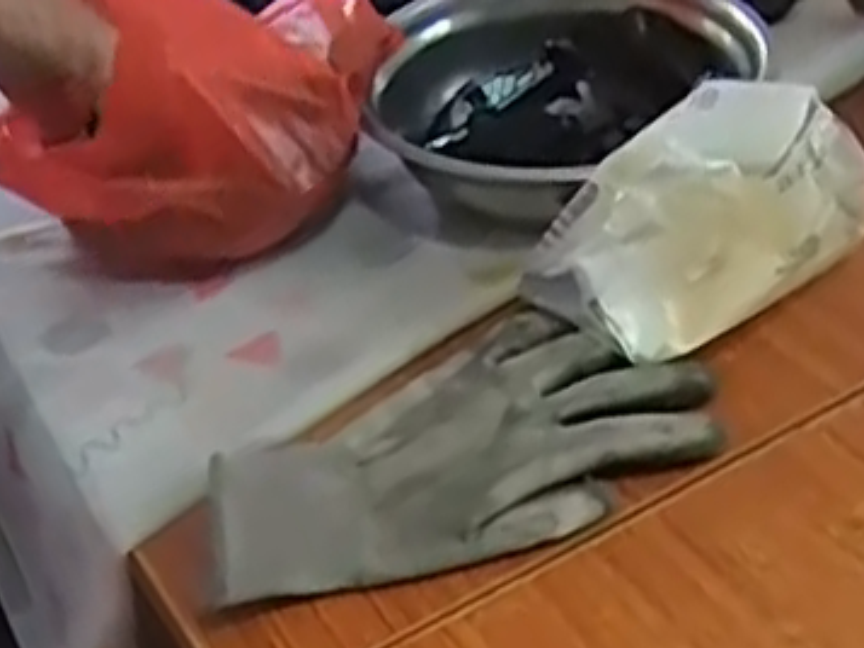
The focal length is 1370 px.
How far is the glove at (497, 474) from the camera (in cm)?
54.2
